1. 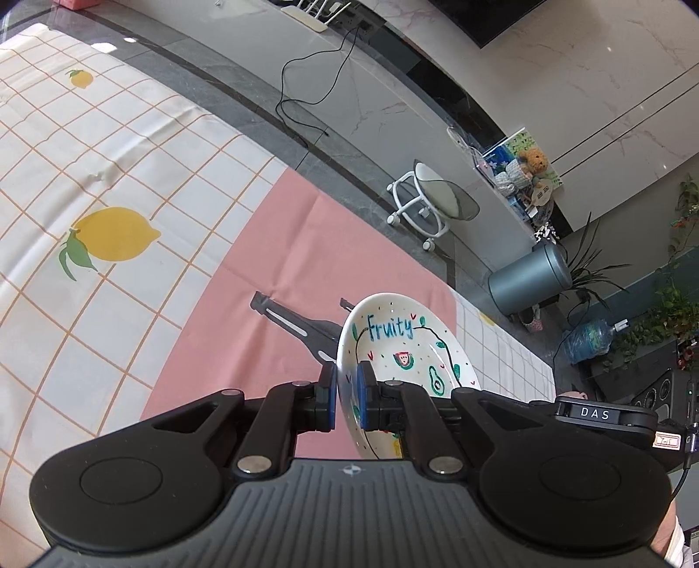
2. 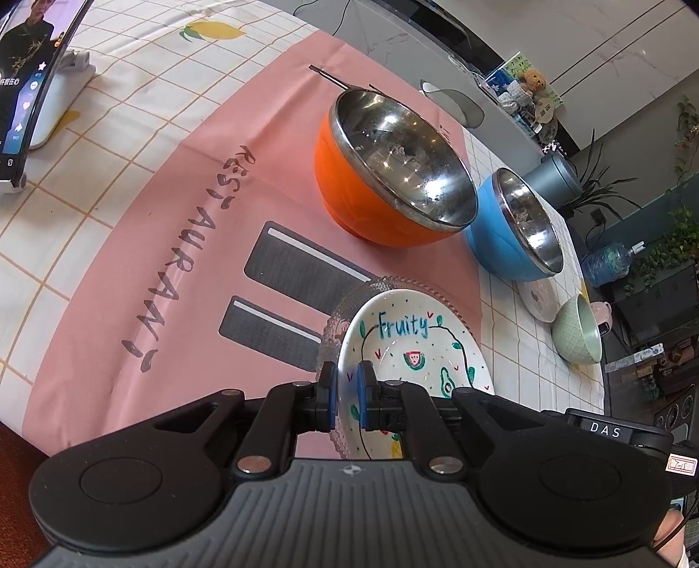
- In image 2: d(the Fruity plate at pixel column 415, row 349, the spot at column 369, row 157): 0.135 metres.
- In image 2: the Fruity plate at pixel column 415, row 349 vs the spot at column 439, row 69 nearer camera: The Fruity plate at pixel column 415, row 349.
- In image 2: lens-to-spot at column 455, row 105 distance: 1.045 metres.
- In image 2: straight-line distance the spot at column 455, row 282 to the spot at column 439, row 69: 1.327 metres.
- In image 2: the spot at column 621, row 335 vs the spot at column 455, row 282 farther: The spot at column 621, row 335.
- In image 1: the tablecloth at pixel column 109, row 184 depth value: 0.198 metres.
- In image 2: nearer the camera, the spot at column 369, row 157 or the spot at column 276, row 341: The spot at column 276, row 341.
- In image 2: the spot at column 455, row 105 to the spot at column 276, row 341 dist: 1.220 metres.
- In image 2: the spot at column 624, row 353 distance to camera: 2.152 metres.
